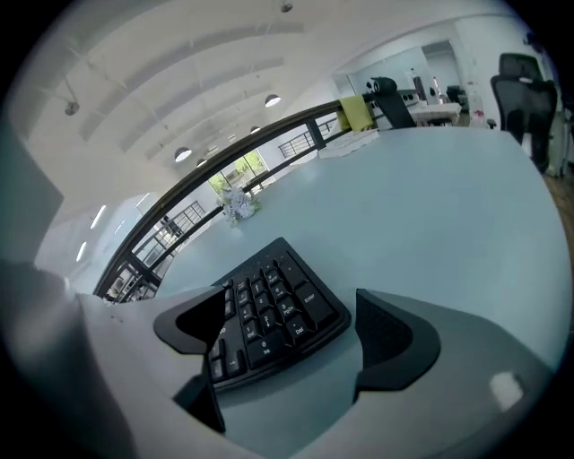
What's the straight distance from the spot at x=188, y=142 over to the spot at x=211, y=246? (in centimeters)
493.2
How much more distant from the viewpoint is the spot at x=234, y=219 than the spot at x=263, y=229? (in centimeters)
9.7
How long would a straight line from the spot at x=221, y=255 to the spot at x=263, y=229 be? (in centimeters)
11.6
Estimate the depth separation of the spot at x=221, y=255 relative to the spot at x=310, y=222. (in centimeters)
6.7
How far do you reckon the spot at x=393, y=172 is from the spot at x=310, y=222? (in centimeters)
19.5
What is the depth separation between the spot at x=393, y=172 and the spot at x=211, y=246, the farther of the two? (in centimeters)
14.8
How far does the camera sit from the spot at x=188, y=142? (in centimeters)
329.8
